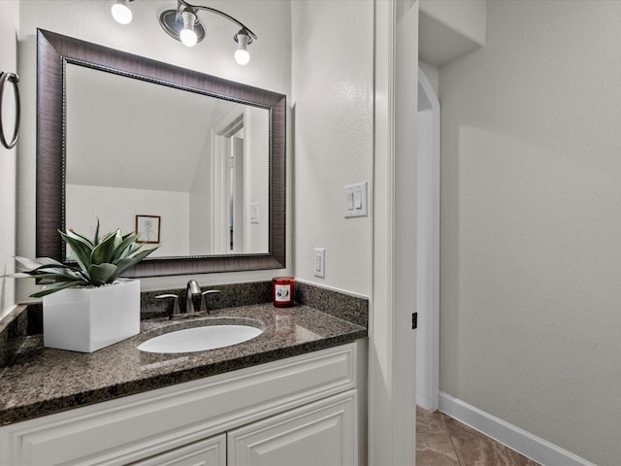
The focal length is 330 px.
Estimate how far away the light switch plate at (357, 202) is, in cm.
120.6
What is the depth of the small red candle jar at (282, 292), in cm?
143.0
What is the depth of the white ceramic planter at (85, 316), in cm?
91.3
